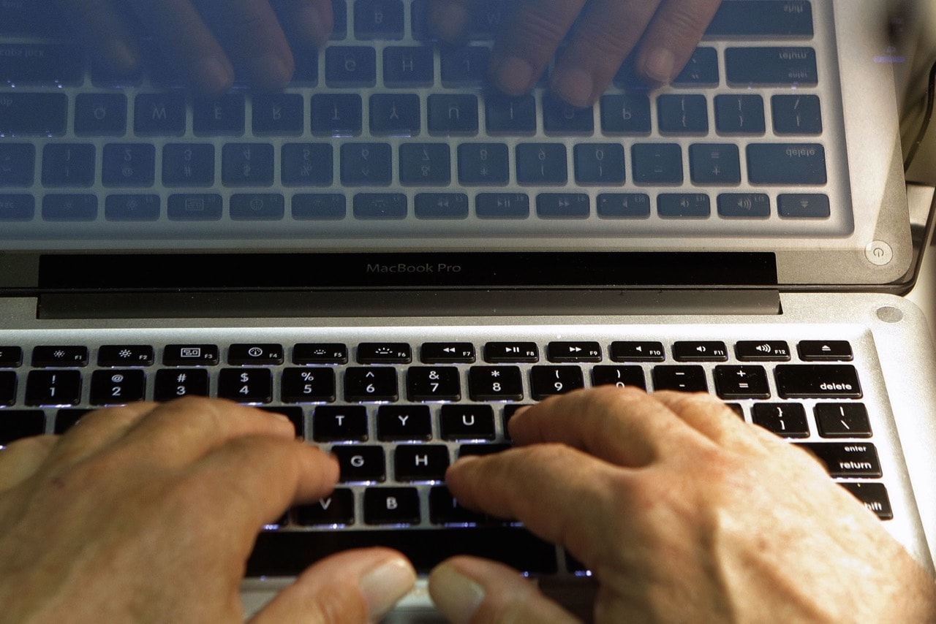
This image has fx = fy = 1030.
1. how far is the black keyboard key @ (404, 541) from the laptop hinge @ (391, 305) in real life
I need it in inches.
3.1 inches
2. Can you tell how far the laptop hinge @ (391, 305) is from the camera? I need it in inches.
13.1 inches
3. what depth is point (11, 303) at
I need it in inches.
13.0 inches
